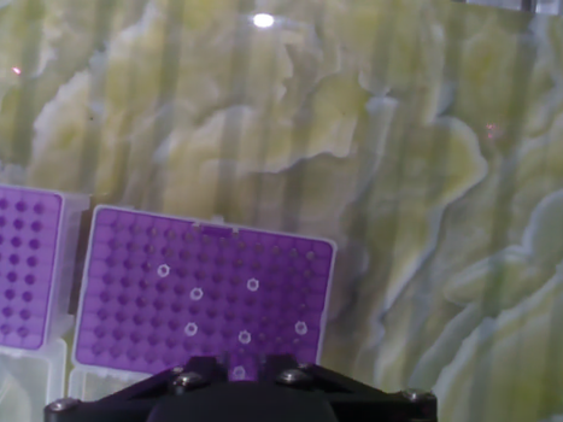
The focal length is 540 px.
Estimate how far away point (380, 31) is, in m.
0.309
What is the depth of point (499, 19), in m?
0.308
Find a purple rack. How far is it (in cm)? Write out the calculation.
Pixel: (203, 288)
Opposite edges: (84, 284), (323, 320)
Size in the image = √((323 - 84)² + (320 - 284)²) = 242 px
True size ≈ 12.0 cm
Distance from the camera = focal length × true size / size in the image = 540 × 12.0 / 242 = 26.8 cm
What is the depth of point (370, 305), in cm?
31.3
